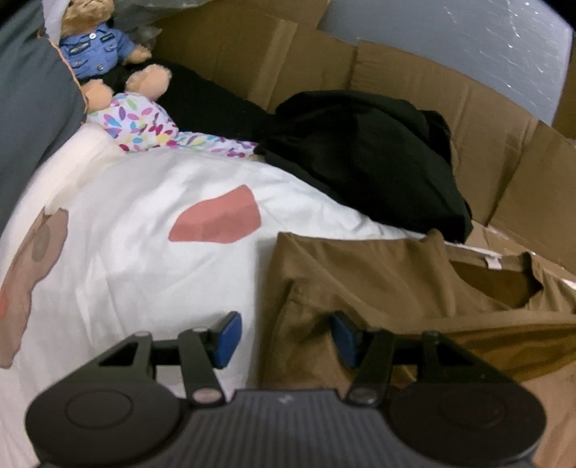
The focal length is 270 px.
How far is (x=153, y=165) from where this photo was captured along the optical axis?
217mm

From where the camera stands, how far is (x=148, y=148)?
30.1 cm

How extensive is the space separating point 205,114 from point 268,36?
153 millimetres

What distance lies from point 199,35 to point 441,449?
511 millimetres

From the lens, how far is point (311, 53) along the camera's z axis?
0.305 m

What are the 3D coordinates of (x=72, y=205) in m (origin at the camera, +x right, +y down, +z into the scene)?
(-0.190, -0.041, 0.175)

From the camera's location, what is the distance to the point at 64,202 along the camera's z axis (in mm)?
175

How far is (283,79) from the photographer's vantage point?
348mm

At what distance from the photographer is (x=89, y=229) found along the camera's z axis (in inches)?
6.60

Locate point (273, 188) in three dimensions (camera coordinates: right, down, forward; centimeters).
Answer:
(-1.2, -5.8, 23.6)

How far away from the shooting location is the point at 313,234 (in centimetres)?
23.0

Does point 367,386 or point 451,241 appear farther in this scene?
point 451,241

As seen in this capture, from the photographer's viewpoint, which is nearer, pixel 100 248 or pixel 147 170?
pixel 100 248

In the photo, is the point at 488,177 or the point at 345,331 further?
the point at 488,177

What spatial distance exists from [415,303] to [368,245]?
0.068 m

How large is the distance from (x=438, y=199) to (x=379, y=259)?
0.103 m

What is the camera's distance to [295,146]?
0.957ft

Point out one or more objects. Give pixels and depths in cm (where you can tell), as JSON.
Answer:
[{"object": "teddy bear", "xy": [104, 47]}, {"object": "white bedsheet", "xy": [144, 259], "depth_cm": 16.7}, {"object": "flower-print cloth", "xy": [144, 126], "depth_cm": 29.0}, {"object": "black garment", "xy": [367, 158], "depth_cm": 25.6}, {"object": "brown T-shirt", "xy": [378, 288], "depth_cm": 20.9}]
